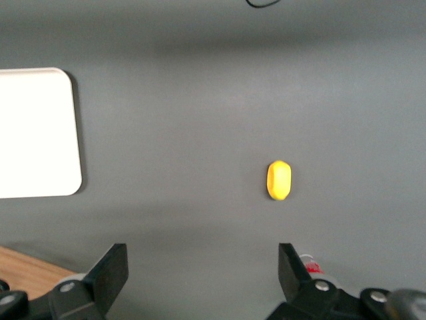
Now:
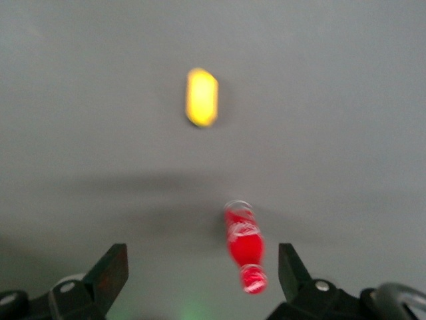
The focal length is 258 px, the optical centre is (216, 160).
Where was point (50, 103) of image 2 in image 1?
[167, 191]
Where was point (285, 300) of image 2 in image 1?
on the gripper
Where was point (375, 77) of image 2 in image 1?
[402, 160]
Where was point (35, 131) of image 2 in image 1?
[154, 211]
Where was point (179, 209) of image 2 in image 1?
[259, 266]
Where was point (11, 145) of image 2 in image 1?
[136, 223]
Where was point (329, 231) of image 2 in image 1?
[378, 279]
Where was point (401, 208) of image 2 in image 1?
out of view
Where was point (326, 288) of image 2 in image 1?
on the gripper
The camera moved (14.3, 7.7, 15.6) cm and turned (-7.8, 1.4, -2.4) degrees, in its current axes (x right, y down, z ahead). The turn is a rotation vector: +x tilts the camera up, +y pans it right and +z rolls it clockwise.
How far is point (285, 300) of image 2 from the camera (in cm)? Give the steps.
In image 1: it moves with the camera, so can't triangulate
Depth by eye ≈ 53.2 cm
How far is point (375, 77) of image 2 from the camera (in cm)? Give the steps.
In image 1: (402, 160)
Lens distortion: small
With the camera's turn undone = (402, 160) rotated by (7.8, -1.4, 2.4) degrees = (394, 133)
Disparity in y = 133 - 77 = 56 px
Pixels from centre = 133 - 160 = -27 px
Depth = (focal length · move down - pixels from centre · move ahead) / disparity = (258 · 7.7 - (-27) · 15.6) / 56 = (1986.6 - (-421.2)) / 56 = 2407.8 / 56 = 43.0 cm
